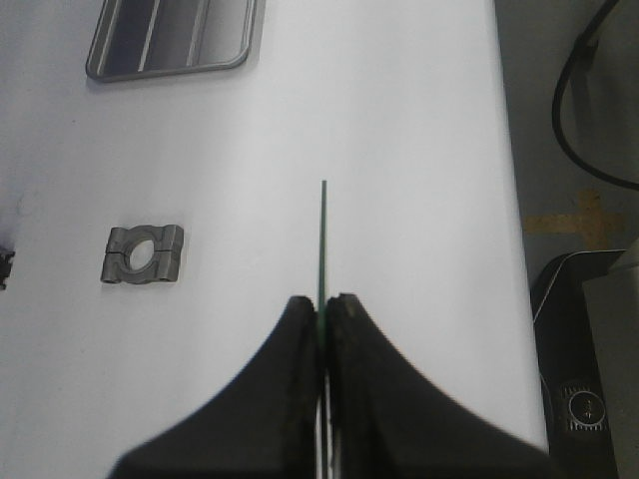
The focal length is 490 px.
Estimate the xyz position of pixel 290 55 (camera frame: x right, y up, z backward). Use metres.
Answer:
(-0.024, 0.126, -0.382)

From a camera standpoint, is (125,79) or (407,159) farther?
(125,79)

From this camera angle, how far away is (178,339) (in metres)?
0.313

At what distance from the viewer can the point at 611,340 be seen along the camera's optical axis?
71.1cm

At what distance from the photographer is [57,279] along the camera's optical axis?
1.156 feet

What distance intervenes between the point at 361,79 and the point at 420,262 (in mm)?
146

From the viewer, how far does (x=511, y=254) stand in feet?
0.931

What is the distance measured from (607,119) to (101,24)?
101.0 cm

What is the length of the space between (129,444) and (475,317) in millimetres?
217

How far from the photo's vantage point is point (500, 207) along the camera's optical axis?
0.973 feet

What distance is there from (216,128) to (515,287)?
9.33 inches

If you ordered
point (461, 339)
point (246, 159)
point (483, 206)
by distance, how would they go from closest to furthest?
point (461, 339) → point (483, 206) → point (246, 159)

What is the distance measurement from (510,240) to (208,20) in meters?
0.300

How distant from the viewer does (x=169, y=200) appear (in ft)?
1.170

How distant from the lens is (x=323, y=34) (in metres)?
0.382

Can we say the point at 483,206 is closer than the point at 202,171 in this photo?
Yes

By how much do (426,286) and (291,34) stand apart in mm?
229

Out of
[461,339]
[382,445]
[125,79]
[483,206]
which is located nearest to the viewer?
[382,445]

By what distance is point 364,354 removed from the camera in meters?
0.090

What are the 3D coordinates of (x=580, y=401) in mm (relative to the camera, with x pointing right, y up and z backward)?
(384, -272, -728)

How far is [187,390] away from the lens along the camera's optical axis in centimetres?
29.9

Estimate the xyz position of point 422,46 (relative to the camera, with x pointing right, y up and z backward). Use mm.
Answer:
(74, 124, -356)

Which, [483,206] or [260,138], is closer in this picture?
[483,206]
